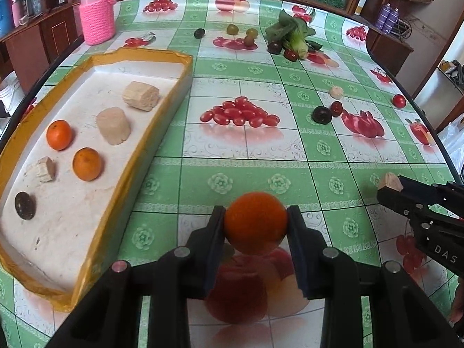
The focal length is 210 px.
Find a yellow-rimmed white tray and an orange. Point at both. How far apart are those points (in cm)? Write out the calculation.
Yellow-rimmed white tray: pixel (84, 214), depth ≈ 14.2 cm
Orange: pixel (255, 220), depth ≈ 9.8 cm
Gap across the image ≈ 15.6 cm
Depth gap = 14.2 - 9.8 = 4.4 cm
Total distance = √(gap across the image² + depth gap²) = √(15.6² + 4.4²) = 16.2 cm
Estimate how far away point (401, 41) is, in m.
1.13
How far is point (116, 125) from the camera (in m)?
0.18
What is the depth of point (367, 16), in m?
1.18
